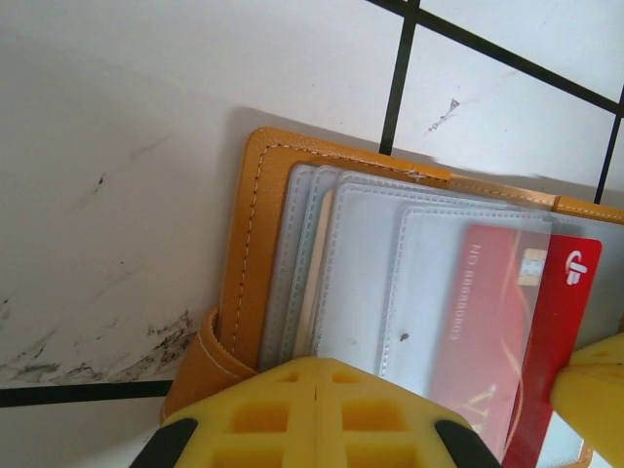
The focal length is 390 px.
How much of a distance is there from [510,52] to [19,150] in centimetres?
12.8

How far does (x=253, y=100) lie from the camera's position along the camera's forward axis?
8.6 centimetres

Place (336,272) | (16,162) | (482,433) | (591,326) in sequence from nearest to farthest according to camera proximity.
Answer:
(16,162)
(336,272)
(482,433)
(591,326)

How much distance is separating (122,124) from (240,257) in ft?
0.118

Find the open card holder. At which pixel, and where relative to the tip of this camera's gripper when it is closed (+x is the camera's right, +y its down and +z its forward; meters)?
(249,253), offset (-0.015, -0.030, -0.008)

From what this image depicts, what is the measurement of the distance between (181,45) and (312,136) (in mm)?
34

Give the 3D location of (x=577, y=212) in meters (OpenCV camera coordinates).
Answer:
(0.094, -0.008, 0.134)

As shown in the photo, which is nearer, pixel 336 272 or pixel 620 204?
pixel 336 272

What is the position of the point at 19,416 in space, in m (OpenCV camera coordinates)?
(-0.058, 0.036, 0.077)

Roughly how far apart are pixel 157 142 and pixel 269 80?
28 millimetres

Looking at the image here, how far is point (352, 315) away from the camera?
0.307ft

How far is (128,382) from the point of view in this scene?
3.33 inches

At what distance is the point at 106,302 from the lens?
0.262ft

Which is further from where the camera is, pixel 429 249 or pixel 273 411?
pixel 429 249

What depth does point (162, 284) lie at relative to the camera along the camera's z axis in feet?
0.276

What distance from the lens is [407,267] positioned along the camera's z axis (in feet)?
0.317

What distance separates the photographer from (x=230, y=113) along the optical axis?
3.31 inches

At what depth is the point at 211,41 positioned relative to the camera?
8.0cm
